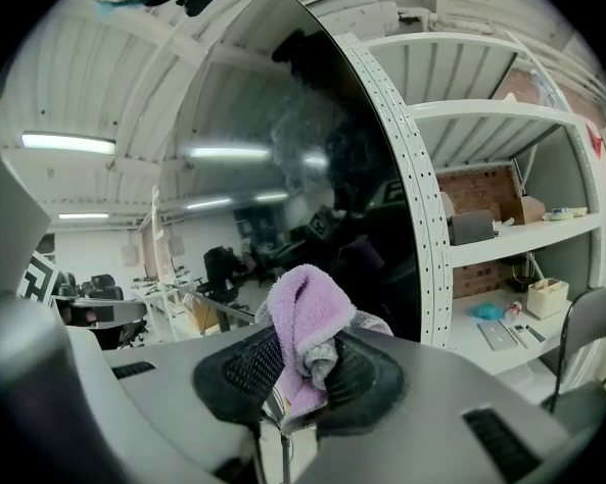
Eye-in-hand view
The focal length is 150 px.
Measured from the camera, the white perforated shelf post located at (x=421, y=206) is 34.5 cm away.
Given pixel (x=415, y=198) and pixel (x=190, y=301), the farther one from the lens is pixel (x=190, y=301).
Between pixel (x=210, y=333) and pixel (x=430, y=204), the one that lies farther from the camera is pixel (x=210, y=333).
